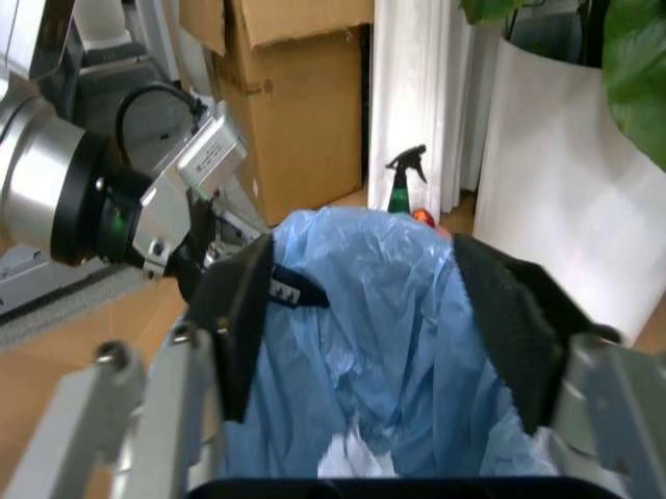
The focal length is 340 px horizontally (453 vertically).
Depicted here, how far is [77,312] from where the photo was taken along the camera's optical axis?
83.2cm

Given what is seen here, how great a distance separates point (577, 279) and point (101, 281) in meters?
1.081

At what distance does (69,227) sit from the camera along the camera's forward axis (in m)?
0.207

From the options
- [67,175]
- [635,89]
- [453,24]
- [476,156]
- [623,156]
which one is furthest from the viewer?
[476,156]

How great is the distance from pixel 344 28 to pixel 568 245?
1.951 ft

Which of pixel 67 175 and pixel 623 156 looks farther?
pixel 623 156

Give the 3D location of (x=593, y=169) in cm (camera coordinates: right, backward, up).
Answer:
(38.8, -49.4, 9.1)

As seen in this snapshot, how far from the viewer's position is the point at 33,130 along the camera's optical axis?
0.662 ft

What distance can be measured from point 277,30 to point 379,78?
25.2 cm

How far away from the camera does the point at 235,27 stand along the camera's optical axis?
2.534 ft

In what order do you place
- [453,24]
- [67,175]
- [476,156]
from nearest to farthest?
[67,175]
[453,24]
[476,156]

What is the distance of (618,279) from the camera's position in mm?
546

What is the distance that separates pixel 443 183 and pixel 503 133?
0.340 metres

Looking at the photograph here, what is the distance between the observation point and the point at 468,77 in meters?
0.860

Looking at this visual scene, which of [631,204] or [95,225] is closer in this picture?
[95,225]

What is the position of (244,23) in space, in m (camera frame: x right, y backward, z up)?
(-0.194, -0.755, 0.386)

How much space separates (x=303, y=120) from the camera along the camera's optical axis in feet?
3.065

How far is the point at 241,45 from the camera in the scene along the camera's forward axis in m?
0.784

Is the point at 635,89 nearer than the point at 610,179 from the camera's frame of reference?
Yes

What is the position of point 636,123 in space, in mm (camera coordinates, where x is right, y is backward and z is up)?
(346, -379, 110)

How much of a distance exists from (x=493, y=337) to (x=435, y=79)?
0.766 m

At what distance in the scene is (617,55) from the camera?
1.236 feet

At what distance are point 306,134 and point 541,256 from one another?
62.5 cm
